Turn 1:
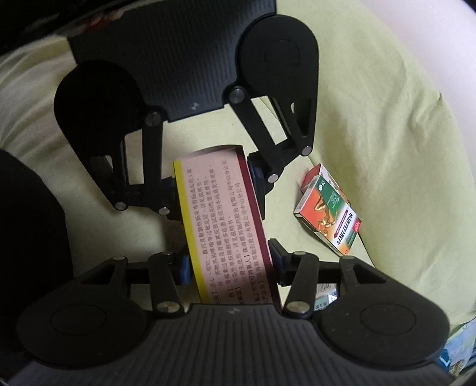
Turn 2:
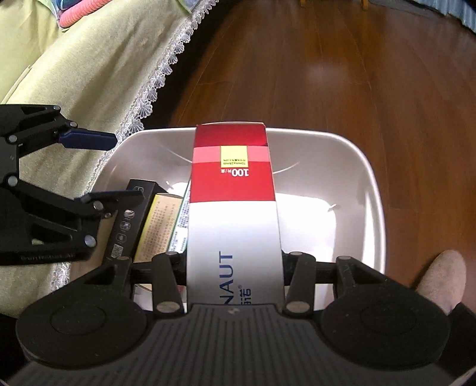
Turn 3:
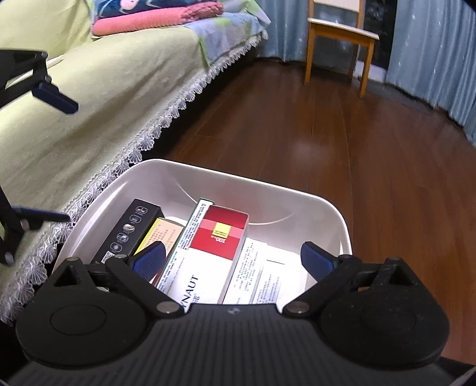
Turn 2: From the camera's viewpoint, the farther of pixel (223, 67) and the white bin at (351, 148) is pixel (223, 67).
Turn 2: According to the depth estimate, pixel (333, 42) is 25 inches from the camera.
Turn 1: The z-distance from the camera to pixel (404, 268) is 19 inches.
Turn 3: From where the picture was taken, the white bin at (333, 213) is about 9 inches away.
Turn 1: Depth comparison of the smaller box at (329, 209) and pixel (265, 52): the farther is the smaller box at (329, 209).
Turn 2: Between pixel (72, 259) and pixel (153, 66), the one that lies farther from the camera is pixel (153, 66).
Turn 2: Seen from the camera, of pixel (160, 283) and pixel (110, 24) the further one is pixel (110, 24).
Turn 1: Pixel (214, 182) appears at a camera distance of 4 inches.
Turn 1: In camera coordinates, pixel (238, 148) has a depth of 5 inches.
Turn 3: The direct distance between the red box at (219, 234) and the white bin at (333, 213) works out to 5 inches.
